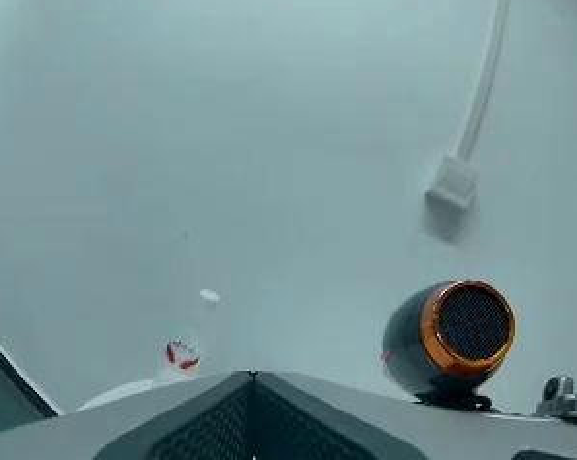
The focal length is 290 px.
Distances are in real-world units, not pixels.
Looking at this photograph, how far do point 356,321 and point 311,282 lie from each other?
0.447 ft

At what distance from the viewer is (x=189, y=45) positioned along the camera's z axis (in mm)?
714

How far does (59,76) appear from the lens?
31.85 inches

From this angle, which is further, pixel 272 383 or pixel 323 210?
pixel 323 210

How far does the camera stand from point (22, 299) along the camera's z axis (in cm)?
85.2

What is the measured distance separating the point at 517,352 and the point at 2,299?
5.758 ft

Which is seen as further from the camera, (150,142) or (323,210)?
(150,142)

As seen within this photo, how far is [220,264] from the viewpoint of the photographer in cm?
70.5

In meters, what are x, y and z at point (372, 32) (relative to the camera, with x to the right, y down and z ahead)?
(0.213, -0.484, 0.633)

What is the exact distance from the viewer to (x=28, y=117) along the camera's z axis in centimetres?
84.1

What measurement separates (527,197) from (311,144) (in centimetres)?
52.1

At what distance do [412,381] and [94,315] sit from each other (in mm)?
922

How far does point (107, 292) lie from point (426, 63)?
41.57 inches

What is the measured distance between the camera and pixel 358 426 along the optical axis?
0.072m

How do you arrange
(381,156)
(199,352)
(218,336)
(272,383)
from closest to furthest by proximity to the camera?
1. (272,383)
2. (199,352)
3. (381,156)
4. (218,336)

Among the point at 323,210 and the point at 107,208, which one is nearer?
the point at 323,210

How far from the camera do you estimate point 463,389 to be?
16.8 centimetres

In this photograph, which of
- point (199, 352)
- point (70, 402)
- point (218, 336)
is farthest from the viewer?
point (70, 402)

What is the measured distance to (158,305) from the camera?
2.421 feet

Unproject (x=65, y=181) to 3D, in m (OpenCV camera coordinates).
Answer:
(-0.727, -0.160, 0.797)

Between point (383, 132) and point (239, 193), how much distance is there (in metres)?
0.362

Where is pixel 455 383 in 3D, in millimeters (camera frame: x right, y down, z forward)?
(108, 98, 165)

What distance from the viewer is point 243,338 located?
69.7 centimetres
